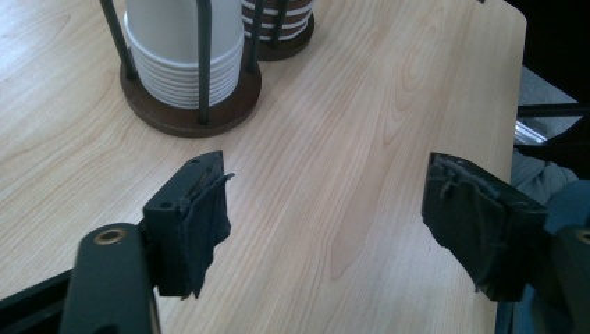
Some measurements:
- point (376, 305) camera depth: 0.205 m
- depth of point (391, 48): 0.329 m
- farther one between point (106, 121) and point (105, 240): Point (106, 121)
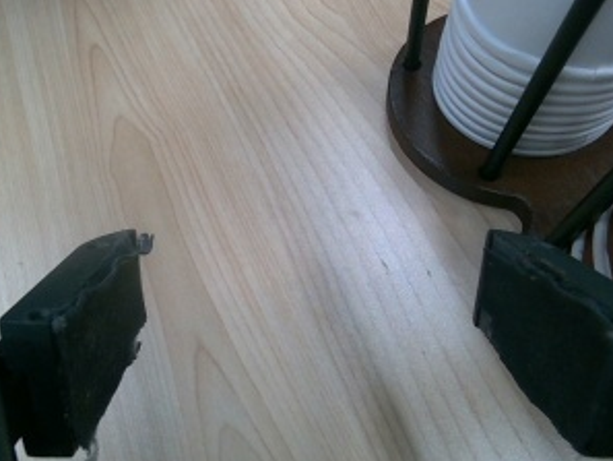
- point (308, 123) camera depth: 0.213 m
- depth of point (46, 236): 0.195 m
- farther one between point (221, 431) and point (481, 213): Point (481, 213)
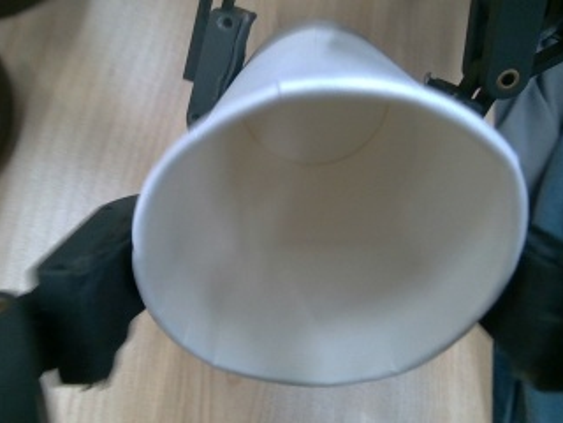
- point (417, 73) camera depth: 0.218 m
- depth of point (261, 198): 0.117 m
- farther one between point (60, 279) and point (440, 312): Point (440, 312)
